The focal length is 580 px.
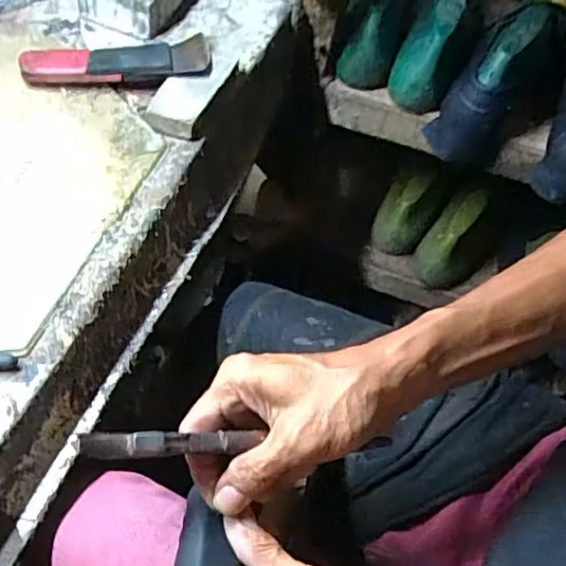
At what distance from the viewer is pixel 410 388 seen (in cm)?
34.7

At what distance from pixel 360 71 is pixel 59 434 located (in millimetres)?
567

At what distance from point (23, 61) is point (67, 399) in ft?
1.132

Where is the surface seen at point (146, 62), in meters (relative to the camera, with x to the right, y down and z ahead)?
(-0.134, -0.202, 0.583)

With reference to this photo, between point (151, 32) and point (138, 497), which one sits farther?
point (151, 32)

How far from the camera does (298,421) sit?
0.320 metres

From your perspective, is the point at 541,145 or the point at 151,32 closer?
the point at 151,32

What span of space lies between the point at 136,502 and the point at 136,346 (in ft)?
0.427

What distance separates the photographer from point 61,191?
503 mm

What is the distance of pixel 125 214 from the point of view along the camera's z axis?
0.498m

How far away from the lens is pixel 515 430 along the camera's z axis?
486mm

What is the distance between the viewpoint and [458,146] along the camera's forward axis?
75.4 cm

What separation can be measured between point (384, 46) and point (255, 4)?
0.547 ft

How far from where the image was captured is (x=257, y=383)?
0.336m

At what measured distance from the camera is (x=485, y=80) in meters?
0.708

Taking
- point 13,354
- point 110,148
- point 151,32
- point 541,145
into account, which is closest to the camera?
point 13,354

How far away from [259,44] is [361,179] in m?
0.390

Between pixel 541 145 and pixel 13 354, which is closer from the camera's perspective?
pixel 13 354

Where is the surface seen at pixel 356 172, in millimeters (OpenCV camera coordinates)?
(101, -160, 994)

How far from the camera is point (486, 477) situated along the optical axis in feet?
1.539

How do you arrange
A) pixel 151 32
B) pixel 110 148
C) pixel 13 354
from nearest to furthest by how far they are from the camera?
1. pixel 13 354
2. pixel 110 148
3. pixel 151 32

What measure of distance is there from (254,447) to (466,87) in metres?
0.530

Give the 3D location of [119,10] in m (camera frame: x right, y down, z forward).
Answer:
(-0.169, -0.264, 0.623)
